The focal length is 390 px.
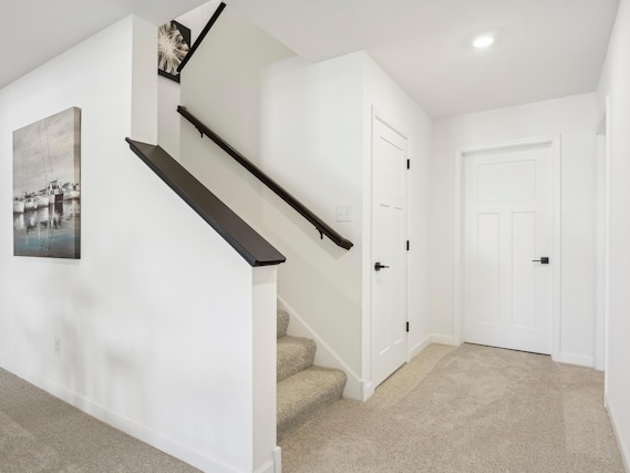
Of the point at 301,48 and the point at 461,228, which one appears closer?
the point at 301,48

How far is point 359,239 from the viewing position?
2583mm

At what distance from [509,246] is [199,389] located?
319 cm

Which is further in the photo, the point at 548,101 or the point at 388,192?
the point at 548,101

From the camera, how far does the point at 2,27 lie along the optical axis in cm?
218

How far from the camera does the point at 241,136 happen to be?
3158mm

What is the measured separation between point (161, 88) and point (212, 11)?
99cm

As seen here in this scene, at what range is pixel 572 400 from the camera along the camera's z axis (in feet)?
8.68

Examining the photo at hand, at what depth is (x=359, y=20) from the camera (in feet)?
7.34

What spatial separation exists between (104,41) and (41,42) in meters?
0.47

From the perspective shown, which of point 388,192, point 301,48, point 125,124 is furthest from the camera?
point 388,192

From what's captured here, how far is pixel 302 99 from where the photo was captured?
9.27ft

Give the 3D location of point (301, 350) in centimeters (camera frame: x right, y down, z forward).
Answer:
(-9, 75, 261)

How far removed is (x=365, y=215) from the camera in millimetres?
2625

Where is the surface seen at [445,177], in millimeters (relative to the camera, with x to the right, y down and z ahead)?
(1318, -593, 4019)

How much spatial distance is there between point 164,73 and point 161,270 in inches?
90.2

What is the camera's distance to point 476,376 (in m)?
3.07

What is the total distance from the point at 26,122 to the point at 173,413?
2344mm

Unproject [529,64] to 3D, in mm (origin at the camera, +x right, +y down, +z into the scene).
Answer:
(1526, -1220, 2842)

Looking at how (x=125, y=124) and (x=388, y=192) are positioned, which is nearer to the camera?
(x=125, y=124)

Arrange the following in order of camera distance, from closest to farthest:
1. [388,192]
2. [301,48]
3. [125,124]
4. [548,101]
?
[125,124]
[301,48]
[388,192]
[548,101]

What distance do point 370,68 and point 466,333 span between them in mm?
2763

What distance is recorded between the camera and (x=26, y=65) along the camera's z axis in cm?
265
